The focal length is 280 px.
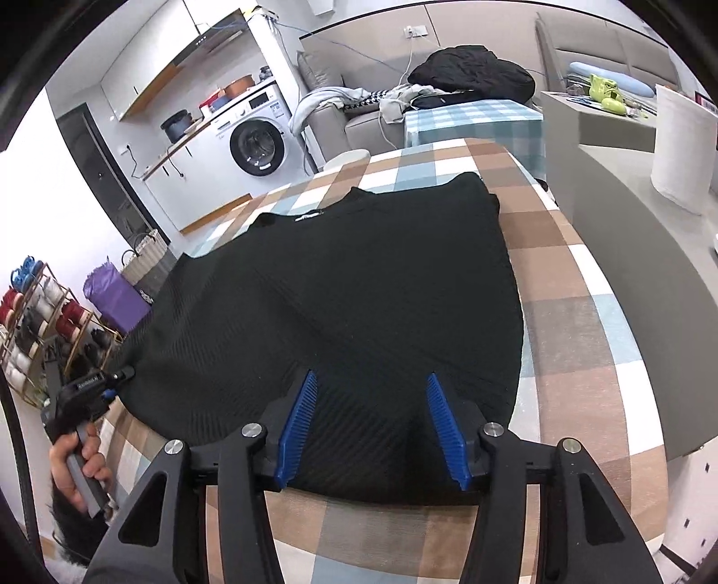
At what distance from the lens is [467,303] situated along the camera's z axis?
7.82 inches

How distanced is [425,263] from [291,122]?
6.481ft

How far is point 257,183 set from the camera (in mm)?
2289

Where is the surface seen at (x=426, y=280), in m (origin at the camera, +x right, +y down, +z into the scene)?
(0.047, -0.025, 0.226)

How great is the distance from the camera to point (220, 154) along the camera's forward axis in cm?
207.4

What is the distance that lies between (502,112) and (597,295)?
1.336 metres

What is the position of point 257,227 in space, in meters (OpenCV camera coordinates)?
(-0.195, -0.141, 0.431)

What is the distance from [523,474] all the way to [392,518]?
0.112 m

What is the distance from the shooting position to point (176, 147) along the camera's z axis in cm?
198.6

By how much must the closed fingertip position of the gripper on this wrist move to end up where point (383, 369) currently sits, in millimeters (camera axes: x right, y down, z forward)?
(8, 5, 58)

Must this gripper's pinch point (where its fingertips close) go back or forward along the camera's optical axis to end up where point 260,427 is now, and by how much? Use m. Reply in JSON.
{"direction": "back", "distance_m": 0.054}

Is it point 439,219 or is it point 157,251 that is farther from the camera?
point 157,251

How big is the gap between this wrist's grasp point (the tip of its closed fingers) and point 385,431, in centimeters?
4.4

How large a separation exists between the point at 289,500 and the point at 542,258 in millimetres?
289

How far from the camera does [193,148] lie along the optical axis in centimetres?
201.1

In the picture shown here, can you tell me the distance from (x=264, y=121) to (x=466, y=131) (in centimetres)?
167.8

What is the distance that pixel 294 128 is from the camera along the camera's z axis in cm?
159.5

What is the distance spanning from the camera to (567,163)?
573 millimetres

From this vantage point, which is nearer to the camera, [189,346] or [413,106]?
[189,346]

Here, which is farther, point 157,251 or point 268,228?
point 157,251

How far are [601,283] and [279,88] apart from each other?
96.62 inches

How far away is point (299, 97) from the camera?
5.498 feet

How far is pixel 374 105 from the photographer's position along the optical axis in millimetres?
1643

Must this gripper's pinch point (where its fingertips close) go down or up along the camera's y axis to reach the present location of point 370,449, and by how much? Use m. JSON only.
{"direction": "down", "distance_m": 0.046}

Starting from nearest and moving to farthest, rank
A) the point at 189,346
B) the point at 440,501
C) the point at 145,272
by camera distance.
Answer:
the point at 440,501 < the point at 189,346 < the point at 145,272

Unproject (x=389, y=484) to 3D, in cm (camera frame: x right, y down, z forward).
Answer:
(1.1, 9.7, 13.1)

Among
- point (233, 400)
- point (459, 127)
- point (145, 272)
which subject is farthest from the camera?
point (145, 272)
